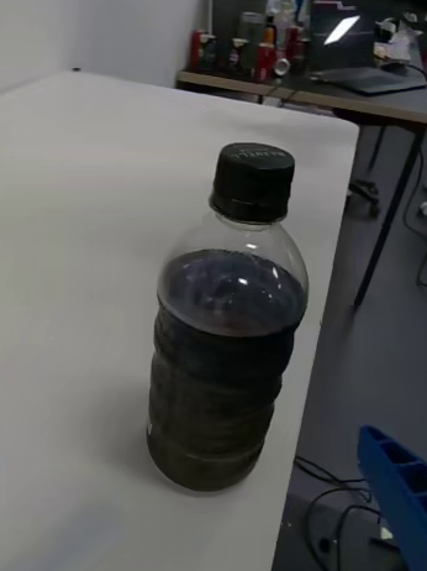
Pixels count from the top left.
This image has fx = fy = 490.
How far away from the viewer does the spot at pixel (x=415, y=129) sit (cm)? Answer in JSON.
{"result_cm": 156.6}
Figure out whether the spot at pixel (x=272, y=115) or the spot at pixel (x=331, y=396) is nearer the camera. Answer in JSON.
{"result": "spot at pixel (x=272, y=115)"}
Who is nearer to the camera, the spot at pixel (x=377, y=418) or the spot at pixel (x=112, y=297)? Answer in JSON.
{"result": "spot at pixel (x=112, y=297)"}
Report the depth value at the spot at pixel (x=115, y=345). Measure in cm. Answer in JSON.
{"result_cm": 35.7}
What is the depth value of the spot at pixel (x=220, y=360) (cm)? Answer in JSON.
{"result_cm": 21.1}
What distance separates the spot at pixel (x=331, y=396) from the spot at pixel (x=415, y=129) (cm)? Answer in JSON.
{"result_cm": 86.6}
